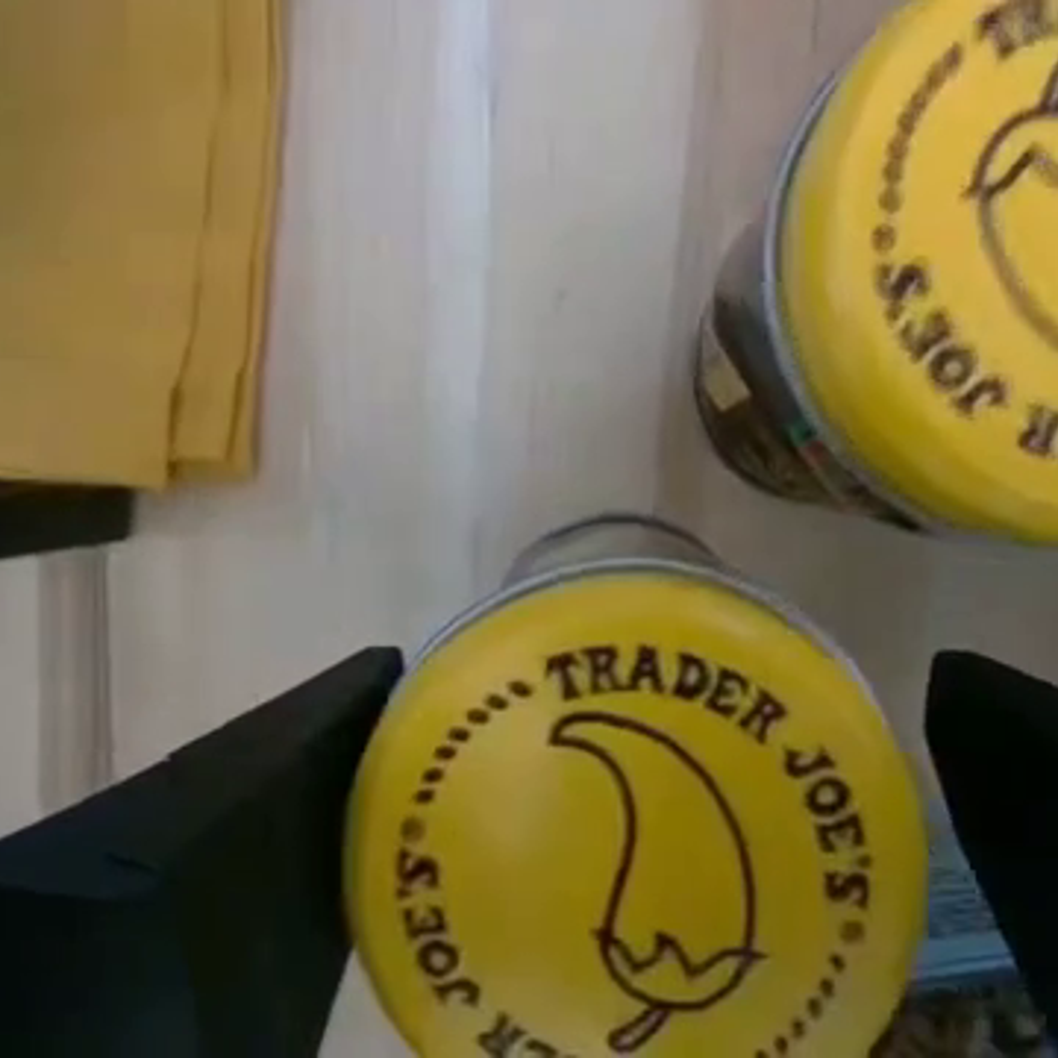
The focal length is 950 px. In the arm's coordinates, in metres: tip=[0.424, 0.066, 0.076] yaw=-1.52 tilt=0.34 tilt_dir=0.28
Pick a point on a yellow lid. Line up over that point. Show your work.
Yellow lid: at (633, 871)
Spot straight below the gripper: (650, 705)
Gap right in the picture ≈ -0.001 m
Gap up in the picture ≈ -0.007 m
Picture right, in the arm's axes = (cos(yaw), sin(yaw)) = (cos(-1.52), sin(-1.52)) = (0.051, -0.999)
Picture up, in the arm's axes = (-sin(yaw), cos(yaw)) = (0.999, 0.051)
Move = gap right × picture right + gap up × picture up = -0.001 × (0.051, -0.999) + (-0.007) × (0.999, 0.051) = (-0.007, 0.001) m
Goal = tip + move = (0.424, 0.066) + (-0.007, 0.001) = (0.417, 0.067) m
Distance to move = √((-0.007)² + 0.001²) = 0.007 m
Lined up already (within 0.02 m)? 0.007 < 0.02, so yes
